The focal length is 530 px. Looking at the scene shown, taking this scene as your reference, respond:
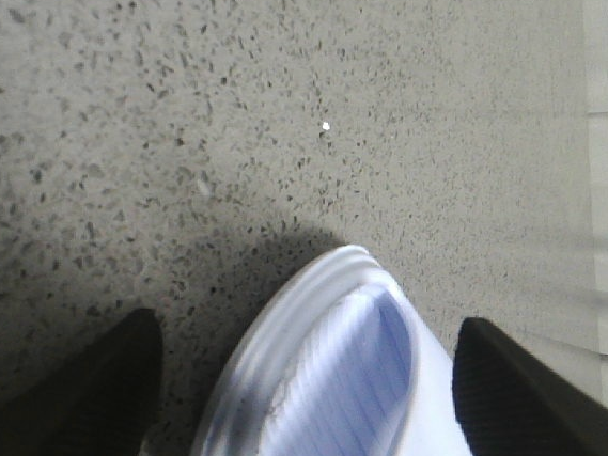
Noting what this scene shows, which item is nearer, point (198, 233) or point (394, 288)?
point (198, 233)

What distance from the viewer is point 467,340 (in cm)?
10.9

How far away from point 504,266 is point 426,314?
0.12 m

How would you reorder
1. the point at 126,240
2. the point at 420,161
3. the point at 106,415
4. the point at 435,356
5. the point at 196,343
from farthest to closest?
the point at 420,161 → the point at 435,356 → the point at 196,343 → the point at 126,240 → the point at 106,415

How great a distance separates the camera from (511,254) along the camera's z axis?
0.36m

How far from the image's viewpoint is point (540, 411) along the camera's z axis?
82 millimetres

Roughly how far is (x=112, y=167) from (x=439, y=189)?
0.17 metres

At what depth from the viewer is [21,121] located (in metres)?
0.10

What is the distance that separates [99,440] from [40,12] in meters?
0.08

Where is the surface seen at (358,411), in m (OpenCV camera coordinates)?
(0.016, 0.053, 0.156)

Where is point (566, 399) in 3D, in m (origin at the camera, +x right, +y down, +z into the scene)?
(0.041, 0.026, 0.083)

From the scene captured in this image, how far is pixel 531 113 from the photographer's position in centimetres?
35.8

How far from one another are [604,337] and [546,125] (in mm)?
443

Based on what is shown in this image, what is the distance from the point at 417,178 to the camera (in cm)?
23.4

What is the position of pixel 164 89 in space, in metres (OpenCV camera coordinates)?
(-0.033, -0.033, 0.124)

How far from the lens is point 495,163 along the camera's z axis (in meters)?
0.31

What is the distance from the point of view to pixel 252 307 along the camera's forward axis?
158 mm

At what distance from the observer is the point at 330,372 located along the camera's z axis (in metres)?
0.16

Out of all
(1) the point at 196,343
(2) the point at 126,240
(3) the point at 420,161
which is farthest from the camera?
(3) the point at 420,161

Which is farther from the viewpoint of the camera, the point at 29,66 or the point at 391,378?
the point at 391,378

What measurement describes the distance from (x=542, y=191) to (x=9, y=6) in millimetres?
386

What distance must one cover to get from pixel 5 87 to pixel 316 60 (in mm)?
96

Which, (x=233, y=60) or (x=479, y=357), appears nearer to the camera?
(x=479, y=357)
